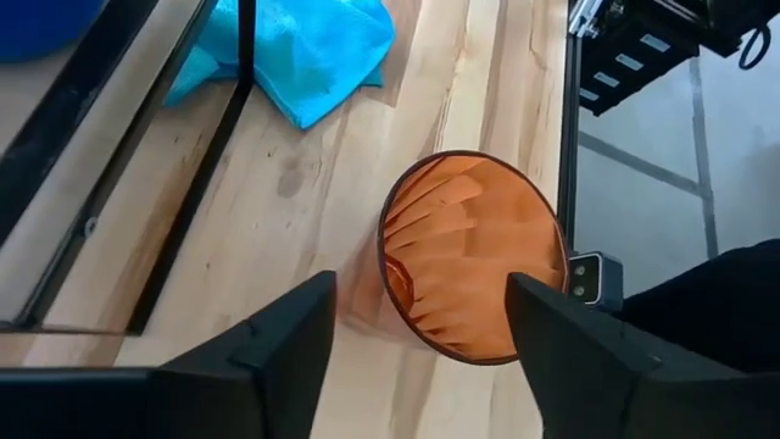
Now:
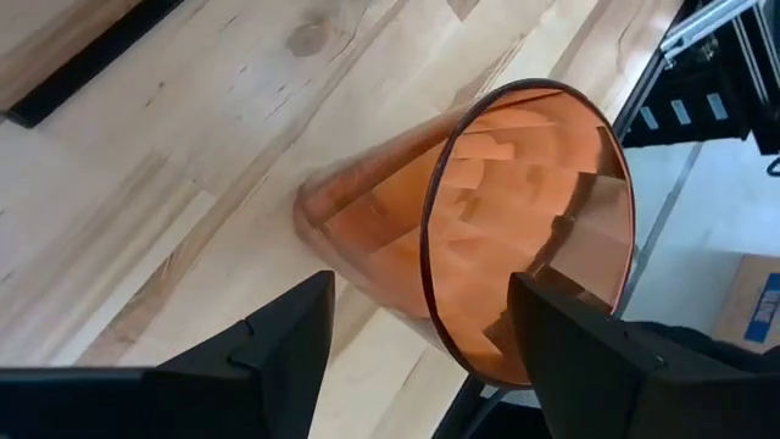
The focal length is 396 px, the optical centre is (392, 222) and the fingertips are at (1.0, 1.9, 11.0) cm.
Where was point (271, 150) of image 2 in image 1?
[300, 270]
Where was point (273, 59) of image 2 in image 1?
[273, 208]
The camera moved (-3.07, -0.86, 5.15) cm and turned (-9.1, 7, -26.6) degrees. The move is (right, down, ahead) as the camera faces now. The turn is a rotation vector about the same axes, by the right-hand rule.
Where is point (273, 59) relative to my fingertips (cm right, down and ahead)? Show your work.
Same point in image 1: (273, 208)
Lens distortion: small
Corrected for the turn = (273, 208) rotated by (9.1, -7, 26.6) degrees = (251, 76)
Parallax in x = 251 - 273 = -22 px
Pixels from centre = 251 - 392 = -141 px
Depth = (focal length × move right - pixels from centre × move ahead) / parallax = (396 × (-3.07) - (-141) × 5.15) / (-22) = (-1215.72 - (-726.15)) / (-22) = -489.57 / (-22) = 22.3 cm
Right of the camera = (x - centre x) × depth / focal length = (273 - 392) × 22.3 / 396 = -6.7 cm
Down from the camera = (y - centre y) × depth / focal length = (59 - 222) × 22.3 / 396 = -9.2 cm
From the fingertips = (right, down, depth) - fingertips = (-6.7, -9.2, 22.3) - (1.0, 1.9, 11.0) = (-7.7, -11.1, 11.3) cm
Is that point where the fingertips would close? no
